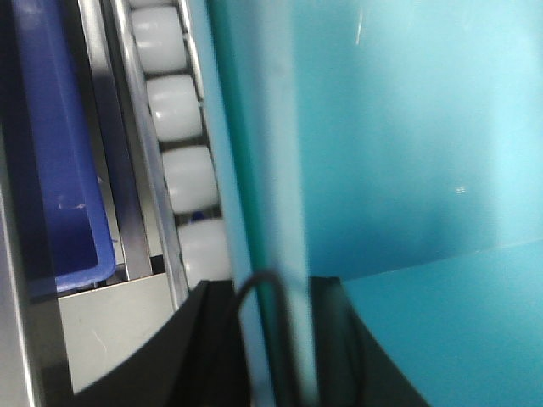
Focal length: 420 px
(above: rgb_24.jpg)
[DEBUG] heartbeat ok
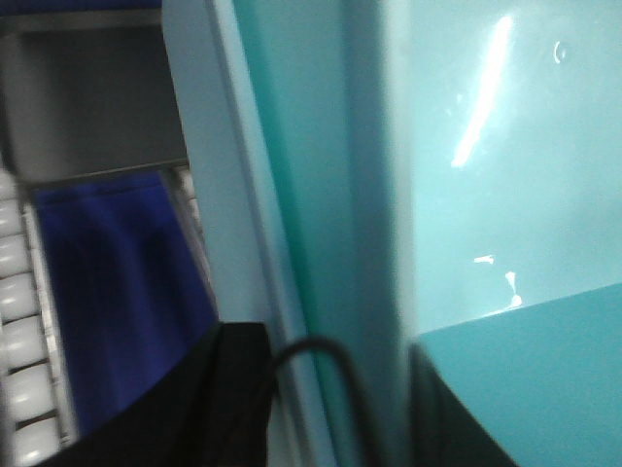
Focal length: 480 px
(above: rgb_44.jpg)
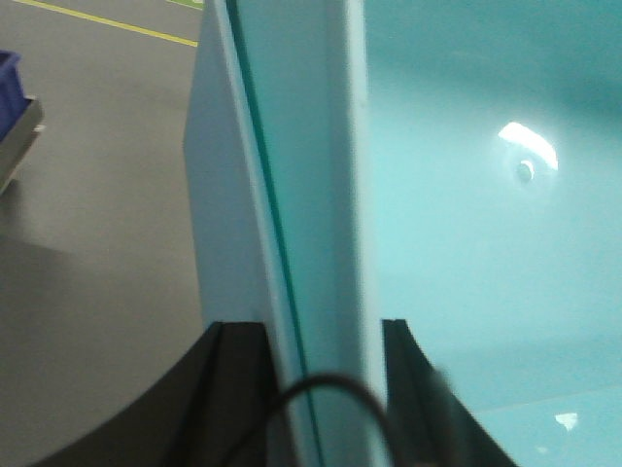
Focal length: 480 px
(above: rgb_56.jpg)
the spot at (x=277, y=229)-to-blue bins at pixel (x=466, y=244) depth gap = 3.9 inches
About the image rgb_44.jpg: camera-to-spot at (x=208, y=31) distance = 4.8 inches
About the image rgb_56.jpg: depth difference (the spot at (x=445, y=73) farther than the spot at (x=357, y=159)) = 5.6 inches
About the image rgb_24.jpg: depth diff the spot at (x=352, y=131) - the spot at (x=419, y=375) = 2.2 inches
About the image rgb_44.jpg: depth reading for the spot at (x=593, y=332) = 8.5 inches
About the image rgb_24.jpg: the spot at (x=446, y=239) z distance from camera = 8.9 inches
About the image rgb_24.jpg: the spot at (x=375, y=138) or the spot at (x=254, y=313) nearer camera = the spot at (x=254, y=313)
